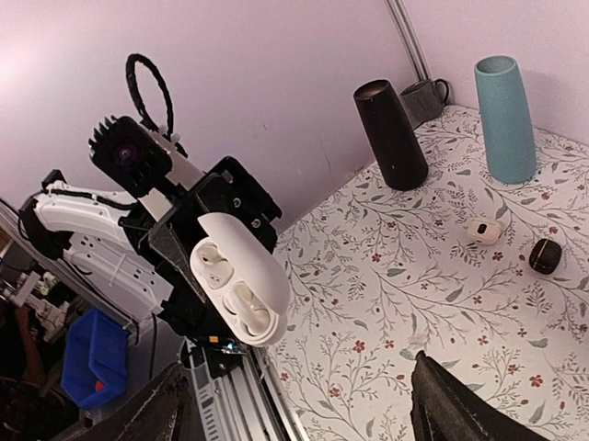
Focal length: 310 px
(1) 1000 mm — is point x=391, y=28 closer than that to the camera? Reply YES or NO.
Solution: YES
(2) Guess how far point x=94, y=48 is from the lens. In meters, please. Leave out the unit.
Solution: 0.458
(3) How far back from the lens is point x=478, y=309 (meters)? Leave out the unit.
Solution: 0.370
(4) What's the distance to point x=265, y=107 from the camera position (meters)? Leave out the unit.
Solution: 0.651
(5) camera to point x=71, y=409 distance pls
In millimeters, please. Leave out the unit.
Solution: 1173
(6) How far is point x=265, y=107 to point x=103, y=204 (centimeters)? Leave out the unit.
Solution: 41.7
